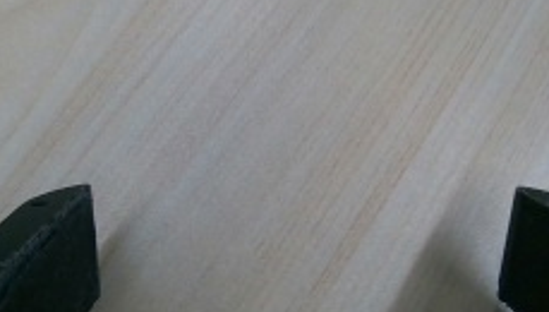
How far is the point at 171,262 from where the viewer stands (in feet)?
0.346

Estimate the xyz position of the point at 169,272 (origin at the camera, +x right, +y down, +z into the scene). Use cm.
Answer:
(-2.2, 2.4, 10.5)

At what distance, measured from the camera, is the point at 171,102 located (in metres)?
0.120

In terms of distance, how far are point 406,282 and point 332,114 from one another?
4.1 centimetres

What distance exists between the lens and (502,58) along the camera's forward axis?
13.1 centimetres

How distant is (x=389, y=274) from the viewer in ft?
0.354

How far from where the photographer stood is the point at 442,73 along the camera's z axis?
5.05 inches

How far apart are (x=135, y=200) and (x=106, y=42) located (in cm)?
4.1

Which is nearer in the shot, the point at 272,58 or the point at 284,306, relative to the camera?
the point at 284,306

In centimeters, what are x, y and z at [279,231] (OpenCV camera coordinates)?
(0.1, 1.6, 11.0)

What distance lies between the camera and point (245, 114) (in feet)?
0.394

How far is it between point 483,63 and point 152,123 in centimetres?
8.1

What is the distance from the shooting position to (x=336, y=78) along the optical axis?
4.95 inches

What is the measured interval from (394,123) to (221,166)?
4.1cm

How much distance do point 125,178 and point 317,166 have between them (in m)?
0.042

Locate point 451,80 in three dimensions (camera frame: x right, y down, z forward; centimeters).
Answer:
(4.2, -1.8, 12.8)

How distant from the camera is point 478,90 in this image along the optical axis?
127 mm

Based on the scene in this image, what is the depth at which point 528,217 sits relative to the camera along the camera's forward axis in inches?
3.37

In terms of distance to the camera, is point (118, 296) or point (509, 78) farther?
point (509, 78)
